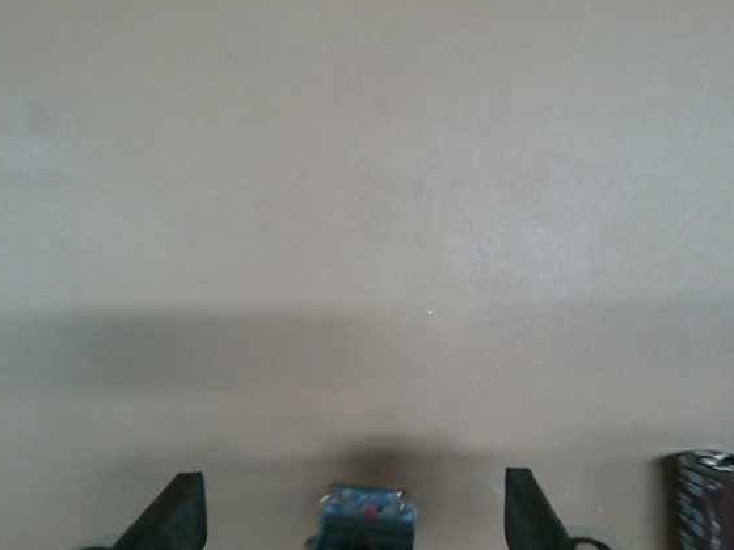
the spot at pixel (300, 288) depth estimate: 205 mm
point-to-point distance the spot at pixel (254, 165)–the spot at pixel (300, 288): 52 mm
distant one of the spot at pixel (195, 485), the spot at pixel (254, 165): the spot at pixel (254, 165)
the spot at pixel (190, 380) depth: 206 mm
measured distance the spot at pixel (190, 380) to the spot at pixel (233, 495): 50 mm
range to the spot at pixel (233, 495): 206 mm
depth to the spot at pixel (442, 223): 205 mm
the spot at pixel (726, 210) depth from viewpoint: 206 mm
